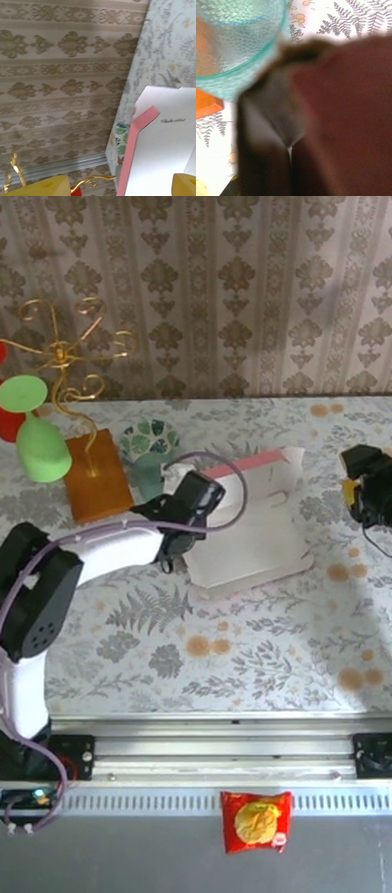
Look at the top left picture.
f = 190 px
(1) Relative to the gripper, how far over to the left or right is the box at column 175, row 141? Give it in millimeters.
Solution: 88 to the right
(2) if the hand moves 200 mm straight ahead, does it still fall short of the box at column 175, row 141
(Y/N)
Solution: N
